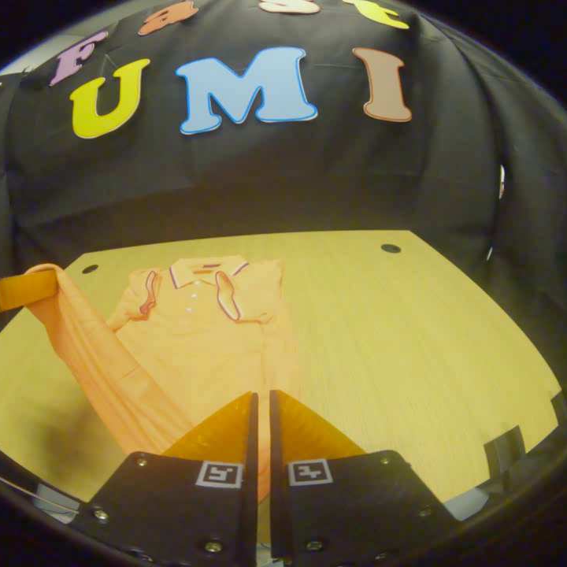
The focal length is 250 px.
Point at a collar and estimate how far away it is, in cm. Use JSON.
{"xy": [192, 270], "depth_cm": 53.7}
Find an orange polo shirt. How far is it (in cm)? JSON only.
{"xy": [192, 345], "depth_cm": 35.5}
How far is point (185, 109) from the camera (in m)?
0.471
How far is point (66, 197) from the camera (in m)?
0.601
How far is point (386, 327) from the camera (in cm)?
35.6
